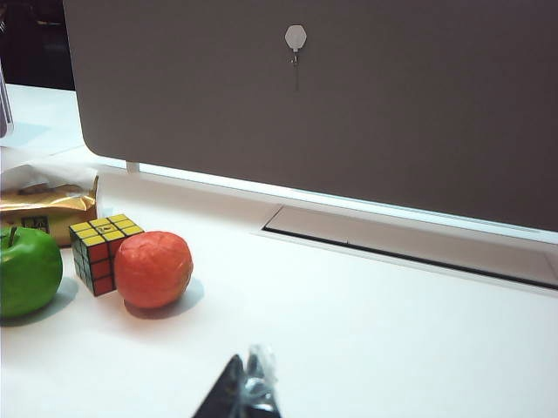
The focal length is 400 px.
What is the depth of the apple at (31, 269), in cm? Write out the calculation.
True span ≈ 7.5 cm
Edges: (31, 228), (31, 311)
Span in pixels = 311 − 228 = 83 px
Distance from the camera = focal length × true span / span in pixels = 400 × 7.5 / 83 = 36.1 cm
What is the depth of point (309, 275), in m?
0.455
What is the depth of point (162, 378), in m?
0.309
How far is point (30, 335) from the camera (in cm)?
34.4
